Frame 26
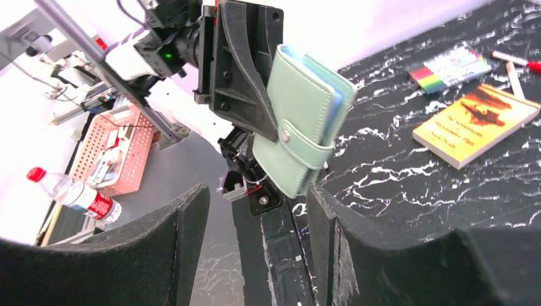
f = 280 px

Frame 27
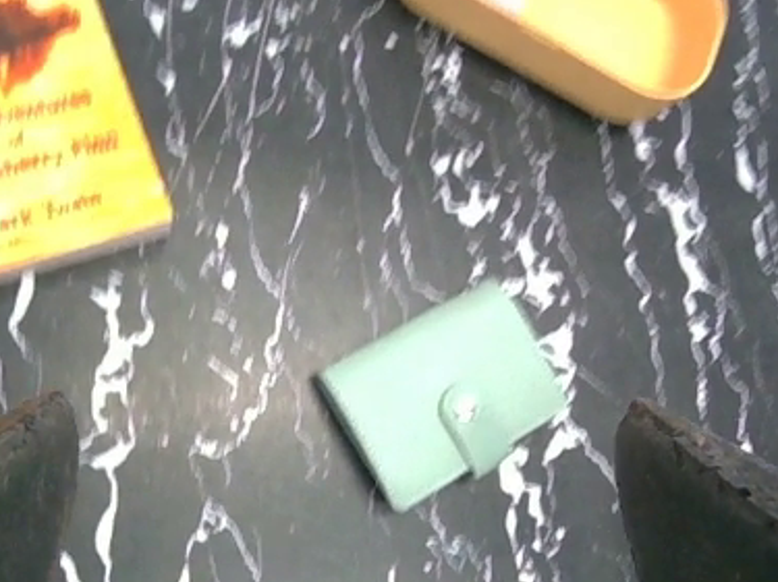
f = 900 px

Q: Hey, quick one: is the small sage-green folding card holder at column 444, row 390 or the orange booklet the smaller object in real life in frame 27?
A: small sage-green folding card holder
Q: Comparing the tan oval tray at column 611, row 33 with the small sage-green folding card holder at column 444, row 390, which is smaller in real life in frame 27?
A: small sage-green folding card holder
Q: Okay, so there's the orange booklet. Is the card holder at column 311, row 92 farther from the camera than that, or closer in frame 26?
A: closer
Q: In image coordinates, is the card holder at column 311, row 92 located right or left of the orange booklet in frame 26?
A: left
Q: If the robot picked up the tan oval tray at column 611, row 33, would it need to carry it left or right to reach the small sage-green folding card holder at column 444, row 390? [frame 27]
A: left
